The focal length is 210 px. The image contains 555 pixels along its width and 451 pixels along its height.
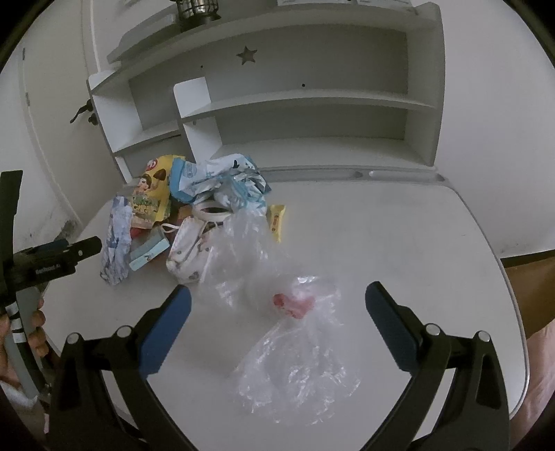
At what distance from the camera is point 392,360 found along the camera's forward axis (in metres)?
0.134

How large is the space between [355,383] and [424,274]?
133 mm

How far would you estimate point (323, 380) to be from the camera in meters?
0.135

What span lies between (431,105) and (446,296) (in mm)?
335

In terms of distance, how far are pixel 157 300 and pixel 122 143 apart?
1.638ft

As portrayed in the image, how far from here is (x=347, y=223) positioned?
26.1cm

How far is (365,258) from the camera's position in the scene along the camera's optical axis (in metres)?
0.217

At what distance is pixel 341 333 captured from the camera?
16.3 centimetres

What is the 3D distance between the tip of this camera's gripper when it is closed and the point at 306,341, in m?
0.073

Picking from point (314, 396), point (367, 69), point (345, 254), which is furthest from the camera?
point (367, 69)

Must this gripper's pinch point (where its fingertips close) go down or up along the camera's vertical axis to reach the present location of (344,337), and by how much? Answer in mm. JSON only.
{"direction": "down", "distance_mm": 57}

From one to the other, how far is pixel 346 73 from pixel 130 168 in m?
0.599

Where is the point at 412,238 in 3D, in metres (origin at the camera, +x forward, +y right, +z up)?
(0.224, 0.164, -0.013)

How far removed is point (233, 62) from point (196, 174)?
33.1cm

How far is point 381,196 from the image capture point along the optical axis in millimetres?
290

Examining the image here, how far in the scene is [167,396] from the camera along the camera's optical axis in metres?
0.128

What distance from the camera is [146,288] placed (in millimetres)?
224

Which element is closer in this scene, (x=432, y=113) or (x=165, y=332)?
(x=165, y=332)

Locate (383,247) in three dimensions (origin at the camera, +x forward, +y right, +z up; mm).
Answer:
(224, 120, -22)

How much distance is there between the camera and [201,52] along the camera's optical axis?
360 millimetres

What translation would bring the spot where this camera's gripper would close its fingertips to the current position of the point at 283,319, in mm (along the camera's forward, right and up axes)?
(53, 3, -46)

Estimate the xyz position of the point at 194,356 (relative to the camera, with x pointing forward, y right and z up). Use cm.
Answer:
(16.1, -7.7, -11.8)

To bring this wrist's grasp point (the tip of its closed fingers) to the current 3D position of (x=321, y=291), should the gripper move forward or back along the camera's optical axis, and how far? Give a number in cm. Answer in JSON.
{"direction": "forward", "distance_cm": 6.9}

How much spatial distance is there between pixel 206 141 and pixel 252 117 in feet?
0.407

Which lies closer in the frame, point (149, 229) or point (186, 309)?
point (186, 309)

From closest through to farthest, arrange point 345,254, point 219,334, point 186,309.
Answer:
1. point 186,309
2. point 219,334
3. point 345,254

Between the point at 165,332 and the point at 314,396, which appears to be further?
the point at 314,396
